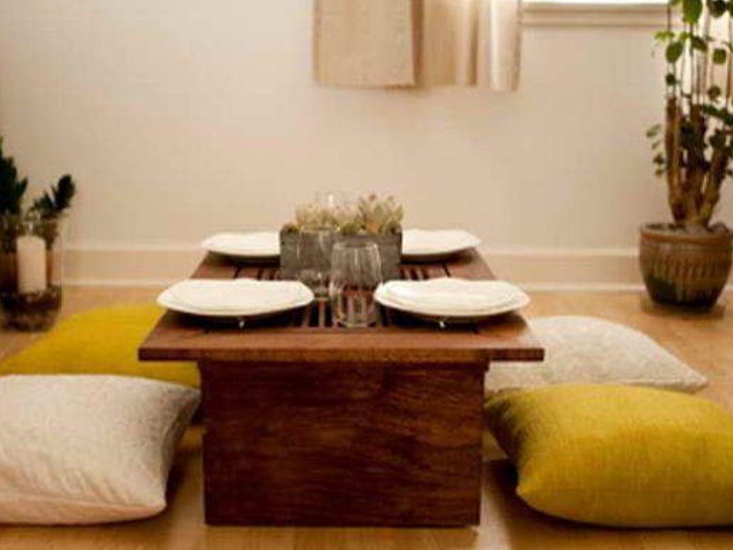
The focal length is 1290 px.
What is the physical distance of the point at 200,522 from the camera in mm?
2217

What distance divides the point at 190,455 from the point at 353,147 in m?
1.81

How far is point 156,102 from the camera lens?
412 centimetres

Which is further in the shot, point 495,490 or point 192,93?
point 192,93

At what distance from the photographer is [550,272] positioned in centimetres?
424

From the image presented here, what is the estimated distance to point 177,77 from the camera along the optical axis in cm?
410

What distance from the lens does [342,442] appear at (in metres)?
2.16

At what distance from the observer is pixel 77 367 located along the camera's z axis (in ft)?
8.98

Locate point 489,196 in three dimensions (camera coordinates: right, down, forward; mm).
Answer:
(401, -256, 4210)

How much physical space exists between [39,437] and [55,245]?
5.01ft

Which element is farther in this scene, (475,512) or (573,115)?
(573,115)

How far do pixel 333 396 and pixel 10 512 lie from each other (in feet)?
1.89

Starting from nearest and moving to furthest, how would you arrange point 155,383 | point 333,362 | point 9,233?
point 333,362, point 155,383, point 9,233

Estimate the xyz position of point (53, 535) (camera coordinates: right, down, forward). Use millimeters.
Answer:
(-523, 435, 2140)

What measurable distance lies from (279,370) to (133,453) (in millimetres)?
301

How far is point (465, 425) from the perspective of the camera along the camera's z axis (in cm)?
216

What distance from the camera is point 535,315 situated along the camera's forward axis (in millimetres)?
3837

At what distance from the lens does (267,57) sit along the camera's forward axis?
4104 mm

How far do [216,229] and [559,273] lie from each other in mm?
1136

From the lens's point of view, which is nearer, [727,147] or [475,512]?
[475,512]

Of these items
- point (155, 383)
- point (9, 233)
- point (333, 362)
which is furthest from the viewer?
point (9, 233)

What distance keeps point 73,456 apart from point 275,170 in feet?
6.99

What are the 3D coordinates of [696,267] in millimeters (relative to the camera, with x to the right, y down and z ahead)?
(975, -21, 3822)
